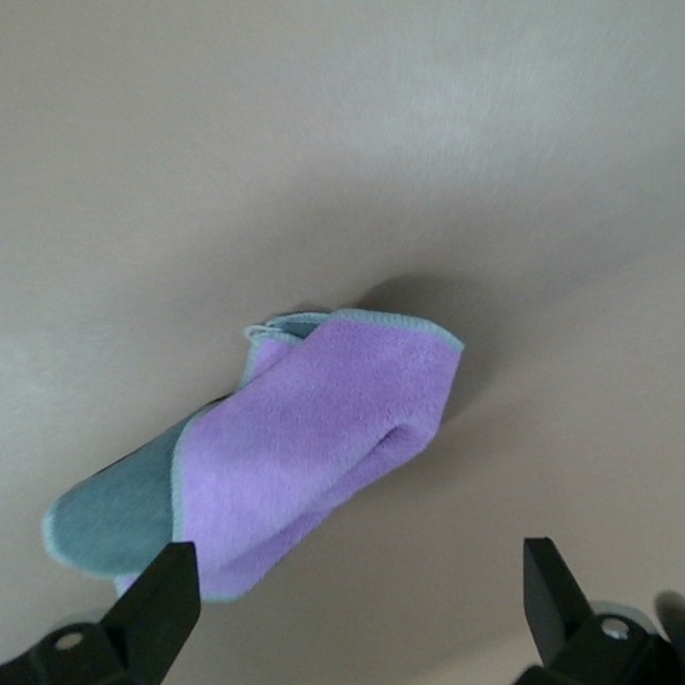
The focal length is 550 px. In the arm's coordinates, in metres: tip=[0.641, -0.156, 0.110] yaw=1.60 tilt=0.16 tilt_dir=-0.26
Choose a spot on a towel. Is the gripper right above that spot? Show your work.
Towel: at (340, 398)
Spot straight below the gripper: (381, 427)
Error right in the picture ≈ -0.018 m
Error up in the picture ≈ 0.013 m
Picture right, in the arm's axes = (cos(yaw), sin(yaw)) = (cos(1.60), sin(1.60)) = (-0.029, 1.000)
Picture up, in the arm's axes = (-sin(yaw), cos(yaw)) = (-1.000, -0.029)
Move = error right × picture right + error up × picture up = -0.018 × (-0.029, 1.000) + 0.013 × (-1.000, -0.029) = (-0.012, -0.018) m
New position = tip + move = (0.641, -0.156) + (-0.012, -0.018) = (0.629, -0.174) m
Length of the move = √((-0.012)² + (-0.018)²) = 0.022 m
Lined up (within 0.02 m)? 0.022 ≥ 0.02, so no
